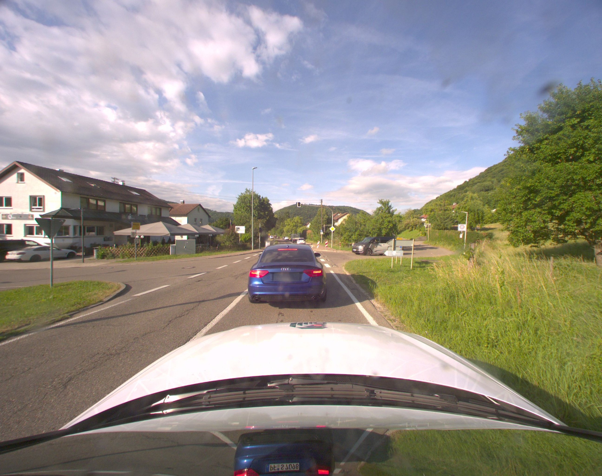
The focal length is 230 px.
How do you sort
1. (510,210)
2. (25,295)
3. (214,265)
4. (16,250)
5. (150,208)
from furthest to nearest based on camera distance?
(150,208) > (16,250) > (214,265) > (510,210) > (25,295)

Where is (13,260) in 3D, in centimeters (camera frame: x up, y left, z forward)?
(-208, 2558, 1972)

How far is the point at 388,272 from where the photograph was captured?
32.1 ft

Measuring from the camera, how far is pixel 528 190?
380 inches

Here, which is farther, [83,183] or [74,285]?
[83,183]

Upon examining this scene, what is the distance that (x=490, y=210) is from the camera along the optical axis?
11.6 meters

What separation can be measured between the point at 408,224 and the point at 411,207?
42.3 ft

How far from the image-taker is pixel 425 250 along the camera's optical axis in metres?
28.8

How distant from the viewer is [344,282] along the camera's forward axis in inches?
304

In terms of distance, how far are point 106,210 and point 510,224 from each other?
40284mm

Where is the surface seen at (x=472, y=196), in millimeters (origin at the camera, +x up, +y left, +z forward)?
(10228, -43949, 59011)

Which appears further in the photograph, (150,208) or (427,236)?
(427,236)

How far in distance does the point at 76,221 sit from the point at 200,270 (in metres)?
23.8

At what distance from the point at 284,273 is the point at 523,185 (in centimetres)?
1129

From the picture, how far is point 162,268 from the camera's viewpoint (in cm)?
1405

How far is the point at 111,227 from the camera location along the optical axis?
30.1 m

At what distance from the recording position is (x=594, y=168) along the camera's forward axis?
26.8 ft

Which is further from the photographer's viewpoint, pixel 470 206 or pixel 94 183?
pixel 470 206

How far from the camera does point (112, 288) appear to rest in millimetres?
7556

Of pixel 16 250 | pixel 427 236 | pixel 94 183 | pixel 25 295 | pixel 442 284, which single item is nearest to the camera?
pixel 442 284

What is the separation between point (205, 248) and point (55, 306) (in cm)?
2010

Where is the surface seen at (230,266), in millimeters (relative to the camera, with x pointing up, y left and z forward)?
(-1737, 4422, 13416)

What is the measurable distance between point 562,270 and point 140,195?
4736 cm
